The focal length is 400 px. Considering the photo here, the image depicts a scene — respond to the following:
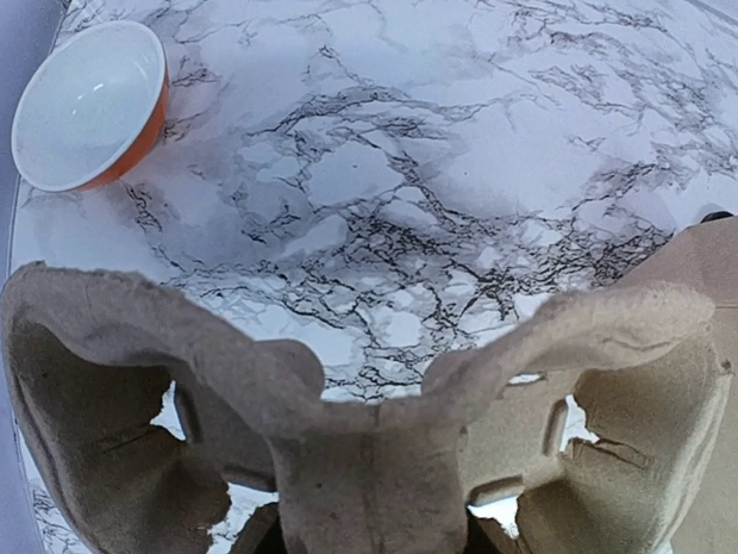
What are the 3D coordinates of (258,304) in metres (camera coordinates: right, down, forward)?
(-0.065, 0.016, 0.231)

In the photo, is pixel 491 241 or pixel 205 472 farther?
pixel 491 241

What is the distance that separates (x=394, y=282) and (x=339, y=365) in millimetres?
58

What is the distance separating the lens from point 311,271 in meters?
0.234

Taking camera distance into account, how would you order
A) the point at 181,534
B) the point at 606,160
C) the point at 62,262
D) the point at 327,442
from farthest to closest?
the point at 606,160, the point at 62,262, the point at 181,534, the point at 327,442

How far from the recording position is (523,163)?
0.810 ft

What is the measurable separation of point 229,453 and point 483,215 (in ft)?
0.673

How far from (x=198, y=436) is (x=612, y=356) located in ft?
0.302

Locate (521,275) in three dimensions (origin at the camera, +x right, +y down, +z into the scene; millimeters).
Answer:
(95, -1, 239)

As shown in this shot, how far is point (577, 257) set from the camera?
9.53 inches

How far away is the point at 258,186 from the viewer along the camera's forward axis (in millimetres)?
238

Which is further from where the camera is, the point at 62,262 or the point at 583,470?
the point at 62,262

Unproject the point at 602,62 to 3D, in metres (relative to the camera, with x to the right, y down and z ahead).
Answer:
(0.192, -0.178, 0.261)

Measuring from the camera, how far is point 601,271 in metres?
0.242

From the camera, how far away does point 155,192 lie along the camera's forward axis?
0.771 ft

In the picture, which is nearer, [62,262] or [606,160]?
[62,262]

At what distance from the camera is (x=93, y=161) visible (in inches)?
8.61

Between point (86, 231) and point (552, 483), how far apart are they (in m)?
0.298

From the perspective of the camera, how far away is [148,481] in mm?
86

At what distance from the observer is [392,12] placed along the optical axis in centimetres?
25.5

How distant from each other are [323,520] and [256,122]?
24.3cm

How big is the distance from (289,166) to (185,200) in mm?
71

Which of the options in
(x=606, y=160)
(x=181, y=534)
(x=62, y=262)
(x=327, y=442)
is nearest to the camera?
(x=327, y=442)
